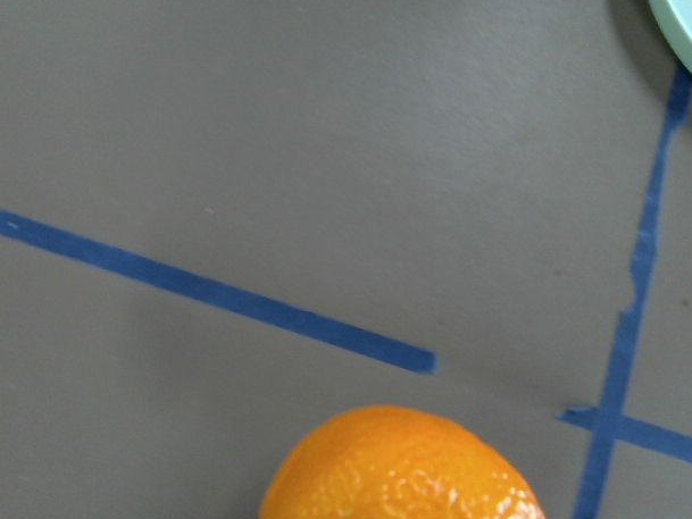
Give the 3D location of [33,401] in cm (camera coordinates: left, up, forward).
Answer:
(11.3, -5.1, 18.9)

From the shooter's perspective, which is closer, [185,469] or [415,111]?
[185,469]

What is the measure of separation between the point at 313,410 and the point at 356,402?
0.016 metres

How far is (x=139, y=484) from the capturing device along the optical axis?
18.8cm

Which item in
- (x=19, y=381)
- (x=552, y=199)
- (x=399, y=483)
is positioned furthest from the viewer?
(x=552, y=199)

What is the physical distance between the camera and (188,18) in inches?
8.27

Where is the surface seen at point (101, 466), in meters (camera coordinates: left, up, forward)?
(0.088, -0.074, 0.188)

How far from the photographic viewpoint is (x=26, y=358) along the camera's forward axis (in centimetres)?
18.9

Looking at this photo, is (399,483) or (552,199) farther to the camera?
(552,199)

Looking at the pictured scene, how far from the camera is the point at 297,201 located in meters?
0.202

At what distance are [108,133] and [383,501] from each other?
166 mm

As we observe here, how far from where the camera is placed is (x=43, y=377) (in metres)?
0.189

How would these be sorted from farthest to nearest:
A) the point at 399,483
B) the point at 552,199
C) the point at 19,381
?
the point at 552,199 > the point at 19,381 > the point at 399,483

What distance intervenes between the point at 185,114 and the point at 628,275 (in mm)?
188

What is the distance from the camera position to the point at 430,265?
0.204 meters

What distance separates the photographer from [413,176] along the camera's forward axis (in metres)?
0.207

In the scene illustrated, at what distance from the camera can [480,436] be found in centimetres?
20.0

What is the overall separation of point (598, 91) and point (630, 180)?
0.040 m

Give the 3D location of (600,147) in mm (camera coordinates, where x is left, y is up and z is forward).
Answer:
(-106, 47, 217)

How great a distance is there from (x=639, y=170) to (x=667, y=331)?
0.218ft

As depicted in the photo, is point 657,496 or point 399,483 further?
point 657,496

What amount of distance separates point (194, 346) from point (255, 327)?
0.076 feet

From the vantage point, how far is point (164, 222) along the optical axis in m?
0.200
